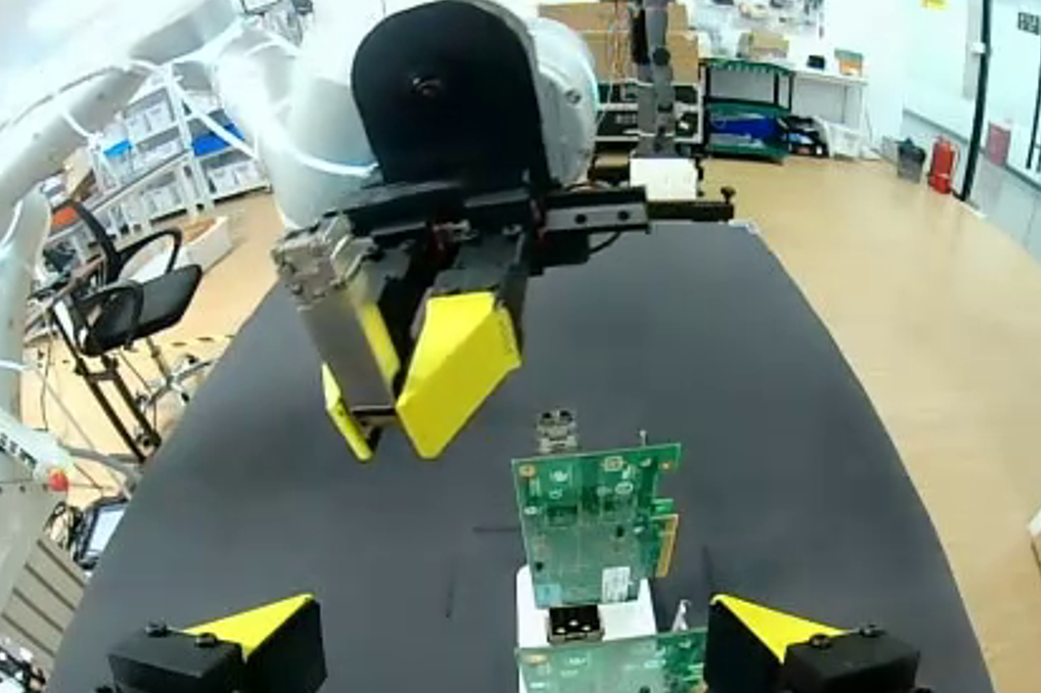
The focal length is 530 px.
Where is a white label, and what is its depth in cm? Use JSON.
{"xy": [613, 580], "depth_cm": 25.6}
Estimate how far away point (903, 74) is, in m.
3.028
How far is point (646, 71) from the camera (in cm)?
189.5
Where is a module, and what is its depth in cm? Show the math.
Pixel: (598, 525)
Opposite edges: (523, 534), (676, 520)
Size in the image = √((676 - 523)² + (534 - 520)²) = 154 px
True size ≈ 6.7 cm
Depth = focal length × true size / size in the image = 530 × 6.7 / 154 = 23.1 cm
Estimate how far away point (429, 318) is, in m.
0.133
